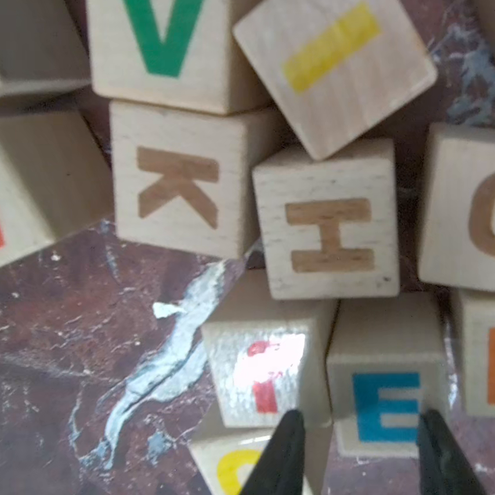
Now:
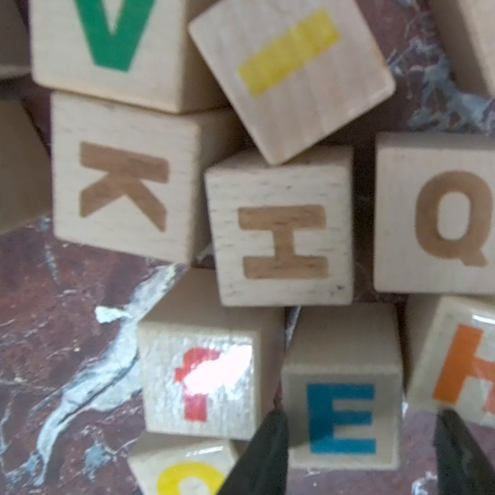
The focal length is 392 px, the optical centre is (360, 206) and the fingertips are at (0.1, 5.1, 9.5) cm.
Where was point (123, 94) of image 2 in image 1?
[175, 99]
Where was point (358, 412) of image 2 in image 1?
[404, 400]
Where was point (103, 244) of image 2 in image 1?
[160, 243]
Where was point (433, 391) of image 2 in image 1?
[478, 379]
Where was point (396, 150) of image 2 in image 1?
[456, 147]
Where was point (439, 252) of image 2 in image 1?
[490, 250]
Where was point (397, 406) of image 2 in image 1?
[443, 394]
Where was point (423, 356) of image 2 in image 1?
[466, 344]
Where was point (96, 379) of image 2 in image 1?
[155, 371]
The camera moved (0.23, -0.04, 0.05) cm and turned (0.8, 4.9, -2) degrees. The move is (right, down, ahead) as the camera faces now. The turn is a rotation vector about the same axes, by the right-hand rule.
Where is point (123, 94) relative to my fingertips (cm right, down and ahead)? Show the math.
In image 1: (175, 99)
Lens distortion: small
Without the rotation = (175, 99) rotated by (-0.8, -4.9, 2) degrees = (137, 93)
Shift in x = 137 − 123 = 14 px
Pixels from centre = 137 − 360 = -223 px
Depth = (focal length × move right − pixels from centre × move ahead) ÷ shift = (392 × 0.23 − (-223) × 0.05) ÷ 14 = (90.16 − (-11.15)) ÷ 14 = 101.31 ÷ 14 = 7.2 cm
Right of the camera ≈ -4.4 cm
Down from the camera ≈ -1.9 cm
Offset = (right, down, depth) − fingertips = (-4.4, -1.9, 7.2) − (0.1, 5.1, 9.5) = (-4.5, -7.0, -2.3) cm
Between the fingers? no
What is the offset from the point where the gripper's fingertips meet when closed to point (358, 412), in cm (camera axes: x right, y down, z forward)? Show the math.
In image 1: (404, 400)
Lens distortion: small
Without the rotation = (404, 400) rotated by (-0.8, -4.9, 2) degrees = (364, 407)
Shift in x = 364 − 358 = 6 px, too small to triangulate
Estimated depth ≈ 9.3 cm
Right of the camera ≈ 0.0 cm
Down from the camera ≈ 4.6 cm
Offset = (right, down, depth) − fingertips = (0.0, 4.6, 9.3) − (0.1, 5.1, 9.5) = (-0.1, -0.5, -0.2) cm
Between the fingers? yes
